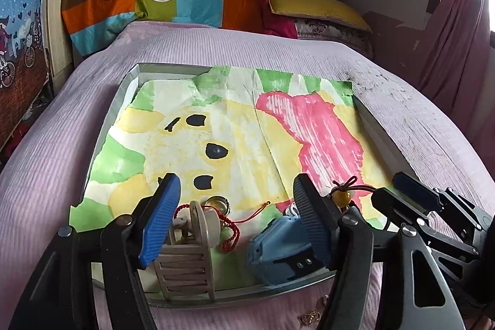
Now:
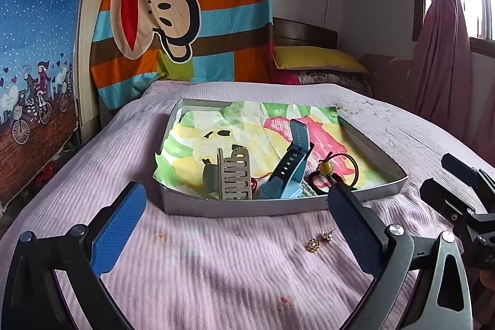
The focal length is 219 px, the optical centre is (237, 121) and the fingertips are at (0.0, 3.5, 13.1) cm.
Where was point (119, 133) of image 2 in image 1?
[47, 129]
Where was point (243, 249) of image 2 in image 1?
out of view
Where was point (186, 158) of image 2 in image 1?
[133, 181]
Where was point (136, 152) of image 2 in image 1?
[60, 176]
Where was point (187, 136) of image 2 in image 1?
[139, 130]
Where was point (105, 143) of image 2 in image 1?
[27, 153]
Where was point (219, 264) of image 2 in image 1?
out of view
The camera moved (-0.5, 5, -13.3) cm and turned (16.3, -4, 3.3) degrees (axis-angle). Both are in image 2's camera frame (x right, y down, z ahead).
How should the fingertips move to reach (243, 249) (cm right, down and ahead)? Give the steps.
Same point in image 1: out of view, so can't triangulate
Estimated depth ≈ 17.5 cm
Right of the camera ≈ 0.6 cm
Down from the camera ≈ 11.7 cm
From the fingertips = (right, down, depth) - fingertips = (0.6, 11.7, 17.5) - (0.0, 3.5, 13.1) = (0.6, 8.2, 4.4) cm
Would closing now pinch that exact spot? no
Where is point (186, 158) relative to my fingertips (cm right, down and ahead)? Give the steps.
Same point in image 1: (133, 181)
Lens distortion: large, but it mostly cancels out here
Without the rotation = (133, 181) rotated by (-16.3, 4, -3.3) degrees = (145, 259)
Disparity in y = 259 - 158 = 101 px
Pixels from centre = 259 - 121 = 138 px
Depth = (focal length · move down - pixels from centre · move ahead) / disparity = (219 · 5 - 138 · (-13.3)) / 101 = (1095 - (-1835.4)) / 101 = 2930.4 / 101 = 29.0 cm
Right of the camera = (x - centre x) · depth / focal length = (186 - 237) · 29.0 / 219 = -6.8 cm
Down from the camera = (y - centre y) · depth / focal length = (158 - 121) · 29.0 / 219 = 4.9 cm
From the fingertips = (right, down, depth) - fingertips = (-6.8, 4.9, 29.0) - (0.0, 3.5, 13.1) = (-6.8, 1.4, 15.9) cm
Would closing now pinch that exact spot? no
